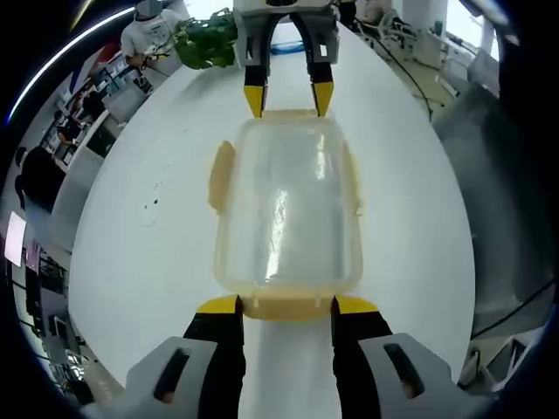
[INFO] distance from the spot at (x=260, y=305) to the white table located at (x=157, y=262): 26 cm
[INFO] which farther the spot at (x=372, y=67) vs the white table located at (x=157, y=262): the spot at (x=372, y=67)
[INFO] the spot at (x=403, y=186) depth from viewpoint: 24 cm
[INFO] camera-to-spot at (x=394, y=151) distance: 27 cm
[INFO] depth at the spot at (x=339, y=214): 20 cm
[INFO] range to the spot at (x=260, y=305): 11 cm
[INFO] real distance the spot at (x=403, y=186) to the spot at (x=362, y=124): 15 cm
